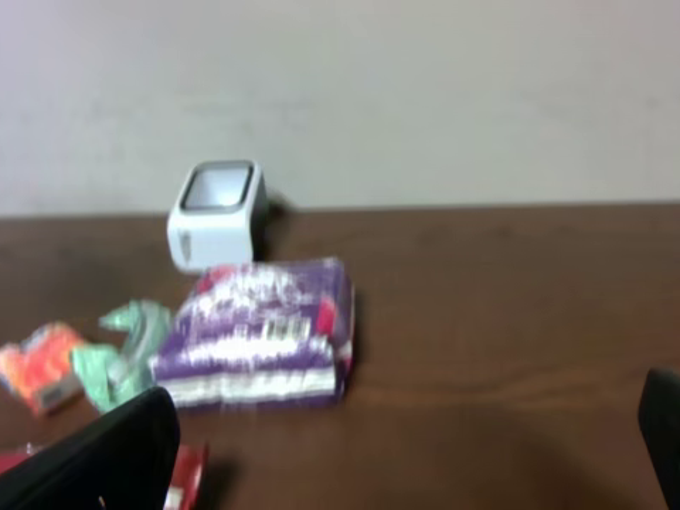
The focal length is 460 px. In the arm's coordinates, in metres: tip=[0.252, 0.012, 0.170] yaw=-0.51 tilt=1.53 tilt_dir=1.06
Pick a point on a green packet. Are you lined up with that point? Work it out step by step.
Green packet: pixel (116, 353)
Spot straight below the gripper: below the picture
Gap right in the picture ~ -0.198 m
Gap up in the picture ~ 0.178 m
Picture right, in the arm's axes = (cos(yaw), sin(yaw)) = (cos(-0.51), sin(-0.51)) = (0.873, -0.488)
Picture up, in the arm's axes = (-sin(yaw), cos(yaw)) = (0.488, 0.873)
Move = gap right * picture right + gap up * picture up = -0.198 * (0.873, -0.488) + 0.178 * (0.488, 0.873) = (-0.086, 0.252) m
Goal = tip + move = (0.252, 0.012) + (-0.086, 0.252) = (0.166, 0.264) m
Distance to move = sqrt((-0.086)**2 + 0.252**2) = 0.266 m
Lined up (within 0.02 m)? 0.266 >= 0.02, so no
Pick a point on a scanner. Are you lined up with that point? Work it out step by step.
Scanner: pixel (214, 213)
Spot straight below the gripper: below the picture
Gap right in the picture ~ -0.197 m
Gap up in the picture ~ 0.376 m
Picture right, in the arm's axes = (cos(yaw), sin(yaw)) = (cos(-0.51), sin(-0.51)) = (0.873, -0.488)
Picture up, in the arm's axes = (-sin(yaw), cos(yaw)) = (0.488, 0.873)
Move = gap right * picture right + gap up * picture up = -0.197 * (0.873, -0.488) + 0.376 * (0.488, 0.873) = (0.012, 0.424) m
Goal = tip + move = (0.252, 0.012) + (0.012, 0.424) = (0.264, 0.436) m
Distance to move = sqrt(0.012**2 + 0.424**2) = 0.424 m
Lined up (within 0.02 m)? 0.424 >= 0.02, so no
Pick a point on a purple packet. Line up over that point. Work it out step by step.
Purple packet: pixel (254, 347)
Spot straight below the gripper: below the picture
Gap right in the picture ~ -0.100 m
Gap up in the picture ~ 0.173 m
Picture right, in the arm's axes = (cos(yaw), sin(yaw)) = (cos(-0.51), sin(-0.51)) = (0.873, -0.488)
Picture up, in the arm's axes = (-sin(yaw), cos(yaw)) = (0.488, 0.873)
Move = gap right * picture right + gap up * picture up = -0.100 * (0.873, -0.488) + 0.173 * (0.488, 0.873) = (-0.003, 0.200) m
Goal = tip + move = (0.252, 0.012) + (-0.003, 0.200) = (0.249, 0.212) m
Distance to move = sqrt((-0.003)**2 + 0.200**2) = 0.200 m
Lined up already (within 0.02 m)? 0.200 >= 0.02, so no
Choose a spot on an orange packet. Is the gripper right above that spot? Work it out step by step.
Orange packet: pixel (34, 364)
Spot straight below the gripper: below the picture
Gap right in the picture ~ -0.270 m
Gap up in the picture ~ 0.187 m
Picture right, in the arm's axes = (cos(yaw), sin(yaw)) = (cos(-0.51), sin(-0.51)) = (0.873, -0.488)
Picture up, in the arm's axes = (-sin(yaw), cos(yaw)) = (0.488, 0.873)
Move = gap right * picture right + gap up * picture up = -0.270 * (0.873, -0.488) + 0.187 * (0.488, 0.873) = (-0.144, 0.295) m
Goal = tip + move = (0.252, 0.012) + (-0.144, 0.295) = (0.108, 0.307) m
Distance to move = sqrt((-0.144)**2 + 0.295**2) = 0.328 m
Lined up (within 0.02 m)? 0.328 >= 0.02, so no
